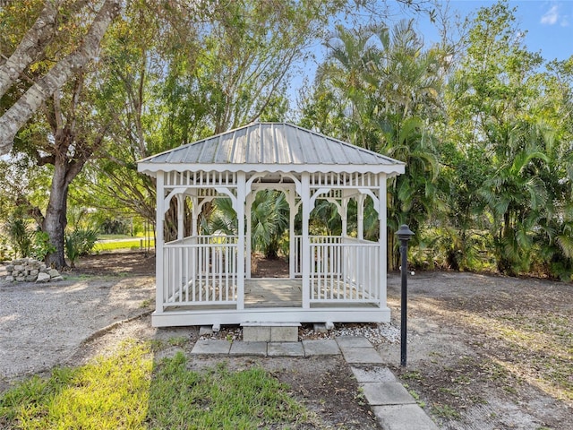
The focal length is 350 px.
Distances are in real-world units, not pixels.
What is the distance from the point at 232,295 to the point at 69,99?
8021 millimetres

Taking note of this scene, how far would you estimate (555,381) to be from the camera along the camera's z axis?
3689 millimetres

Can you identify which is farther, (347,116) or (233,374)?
(347,116)

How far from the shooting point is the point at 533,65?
494 inches

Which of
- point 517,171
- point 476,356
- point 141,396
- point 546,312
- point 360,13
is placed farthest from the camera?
point 517,171

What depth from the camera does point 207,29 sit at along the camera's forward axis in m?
7.05

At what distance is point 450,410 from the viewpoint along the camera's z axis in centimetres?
310

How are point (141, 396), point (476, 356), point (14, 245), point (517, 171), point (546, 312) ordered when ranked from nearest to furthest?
point (141, 396) < point (476, 356) < point (546, 312) < point (517, 171) < point (14, 245)

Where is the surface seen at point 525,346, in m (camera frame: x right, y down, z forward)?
(3.25, 1.79, 4.72)

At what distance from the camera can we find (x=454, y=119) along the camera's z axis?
12.3 m

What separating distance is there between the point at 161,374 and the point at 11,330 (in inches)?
125

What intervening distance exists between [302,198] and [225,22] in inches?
124

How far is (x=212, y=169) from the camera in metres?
4.92

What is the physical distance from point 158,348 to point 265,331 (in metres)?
1.42

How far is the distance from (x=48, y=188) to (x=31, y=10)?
27.0 ft

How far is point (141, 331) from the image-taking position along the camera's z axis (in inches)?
203

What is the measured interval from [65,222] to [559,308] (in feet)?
43.6

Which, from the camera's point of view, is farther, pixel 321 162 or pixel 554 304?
pixel 554 304

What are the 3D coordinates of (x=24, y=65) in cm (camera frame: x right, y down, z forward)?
(-291, -166, 385)

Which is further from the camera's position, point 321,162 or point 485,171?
point 485,171

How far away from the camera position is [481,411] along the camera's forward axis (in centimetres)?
310

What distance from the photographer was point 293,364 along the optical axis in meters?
4.10

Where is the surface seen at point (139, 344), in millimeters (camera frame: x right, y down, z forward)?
(-1961, 1722, 4609)
